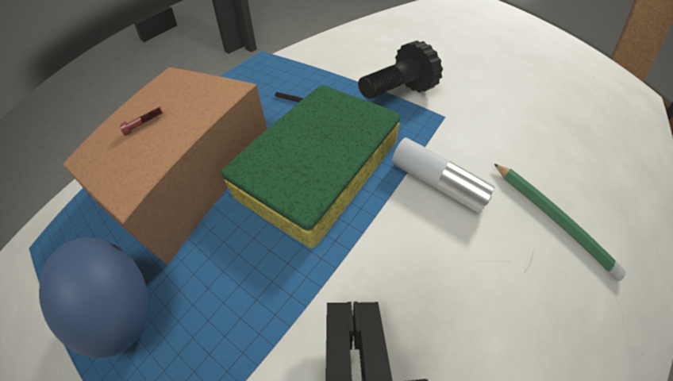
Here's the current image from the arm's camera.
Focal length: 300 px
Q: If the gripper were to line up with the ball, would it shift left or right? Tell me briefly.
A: Aligning the TCP with the ball requires a shift to the left.
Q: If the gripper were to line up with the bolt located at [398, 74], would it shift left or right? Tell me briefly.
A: Aligning the TCP with the bolt located at [398, 74] requires a shift to the right.
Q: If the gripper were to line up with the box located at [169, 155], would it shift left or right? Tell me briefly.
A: Aligning the TCP with the box located at [169, 155] requires a shift to the left.
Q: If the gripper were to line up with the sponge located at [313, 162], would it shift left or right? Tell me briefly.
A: Aligning the TCP with the sponge located at [313, 162] requires a shift to the left.
